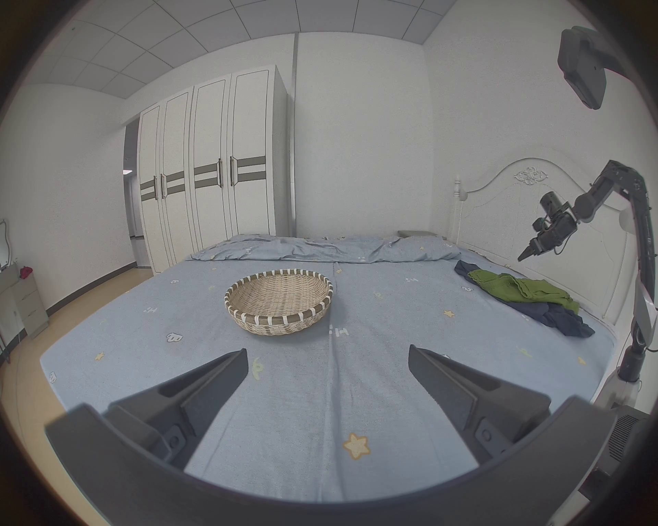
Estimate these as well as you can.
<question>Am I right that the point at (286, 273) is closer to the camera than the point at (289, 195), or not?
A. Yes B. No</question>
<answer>A</answer>
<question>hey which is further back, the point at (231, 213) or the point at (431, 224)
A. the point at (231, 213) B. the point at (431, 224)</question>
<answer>B</answer>
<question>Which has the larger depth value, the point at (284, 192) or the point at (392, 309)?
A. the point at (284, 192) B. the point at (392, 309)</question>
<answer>A</answer>
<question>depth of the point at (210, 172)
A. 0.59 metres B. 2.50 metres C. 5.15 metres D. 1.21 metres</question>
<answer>D</answer>
